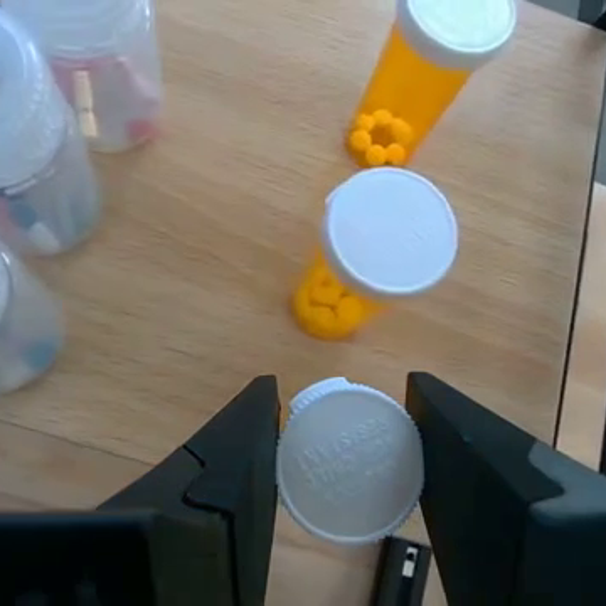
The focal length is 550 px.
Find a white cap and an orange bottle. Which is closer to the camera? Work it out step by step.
White cap: at (349, 446), depth: about 9.0 cm
Orange bottle: at (446, 34), depth: about 11.8 cm
Compare the depths: 9.0 < 11.8
Answer: white cap
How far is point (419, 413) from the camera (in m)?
0.092
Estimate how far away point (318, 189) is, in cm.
17.2
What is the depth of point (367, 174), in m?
0.106
